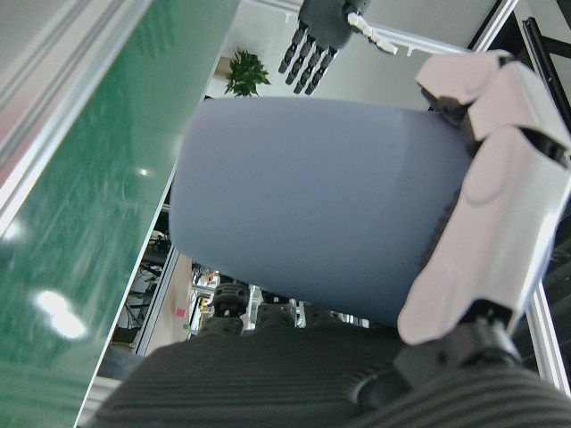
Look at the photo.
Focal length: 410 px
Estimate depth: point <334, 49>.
approximately 72.4 cm
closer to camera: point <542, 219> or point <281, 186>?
point <542, 219>
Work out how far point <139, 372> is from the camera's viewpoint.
approximately 9.2 cm
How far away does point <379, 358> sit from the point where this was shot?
approximately 9.5 cm
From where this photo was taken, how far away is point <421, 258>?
approximately 10.6 cm
